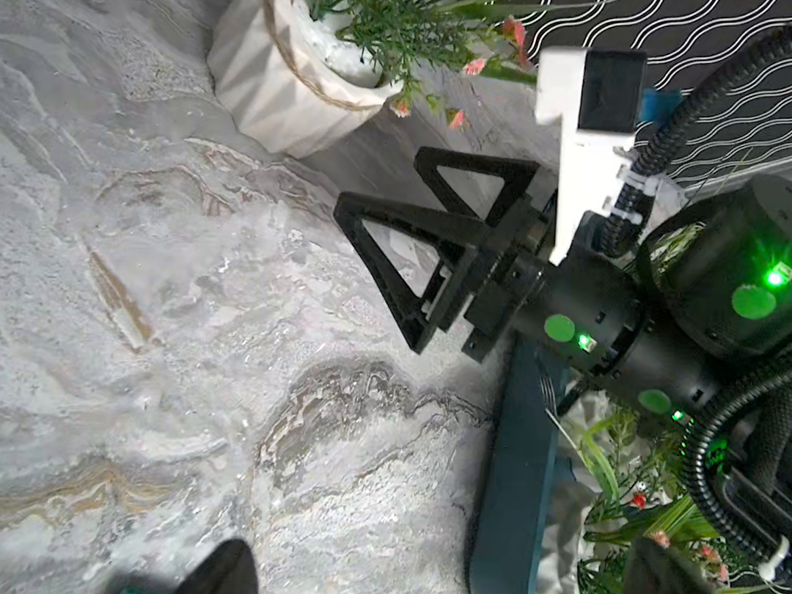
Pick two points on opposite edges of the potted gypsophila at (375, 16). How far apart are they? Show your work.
True size ≈ 14.8 cm
Edge pixels: (223, 16), (512, 16)
Apparent size = 512 - 223 = 289 px
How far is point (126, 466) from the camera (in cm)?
23.0
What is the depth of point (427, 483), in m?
0.36
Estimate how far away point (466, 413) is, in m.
0.40
